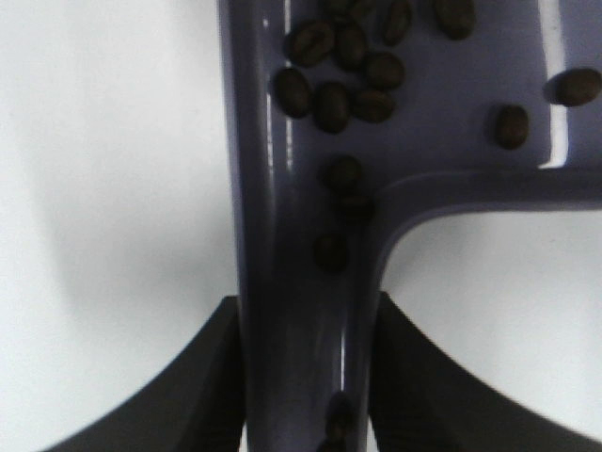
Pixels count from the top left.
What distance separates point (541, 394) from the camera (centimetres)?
14.8cm
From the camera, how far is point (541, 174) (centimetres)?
12.6cm
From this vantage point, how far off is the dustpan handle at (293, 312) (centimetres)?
13.6cm
